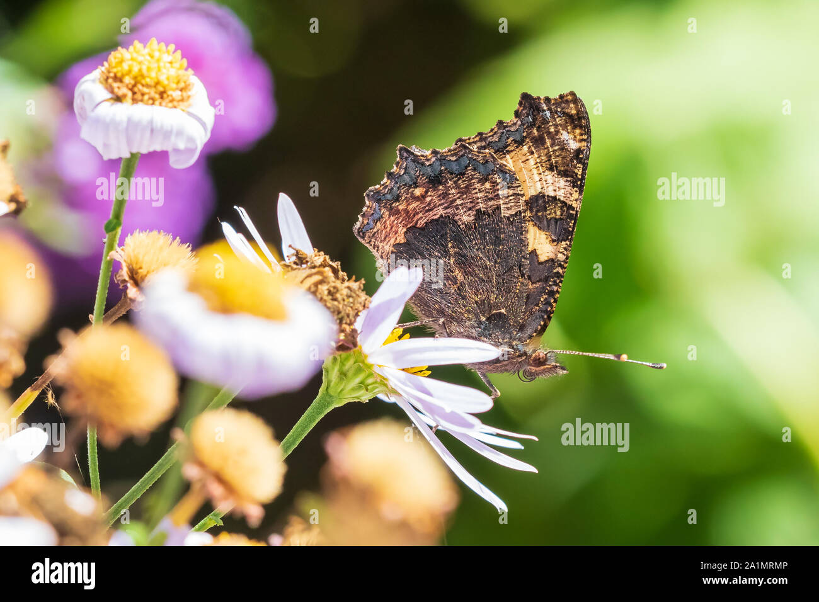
Relative to the white daisy flower at <428, 390>, the purple flower at <95, 201> is further back by 2.2 cm.
Relative to the spot at <69, 189>, the spot at <87, 14> is further back by 2.8 cm.
Relative to the spot at <383, 462>, the spot at <335, 71> is further back by 8.7 cm.
